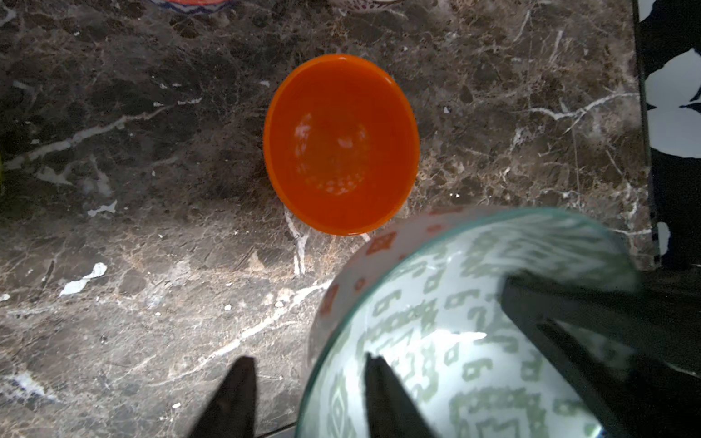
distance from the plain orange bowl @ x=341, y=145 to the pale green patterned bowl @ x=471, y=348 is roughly 6.0 inches
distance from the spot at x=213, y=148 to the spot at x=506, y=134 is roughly 11.8 inches
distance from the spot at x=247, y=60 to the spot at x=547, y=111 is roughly 13.2 inches
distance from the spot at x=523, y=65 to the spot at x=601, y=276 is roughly 12.3 inches
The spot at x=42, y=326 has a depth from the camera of 6.9 inches.
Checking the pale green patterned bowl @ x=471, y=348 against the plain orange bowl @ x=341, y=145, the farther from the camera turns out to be the plain orange bowl.
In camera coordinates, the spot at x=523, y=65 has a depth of 13.9 inches.
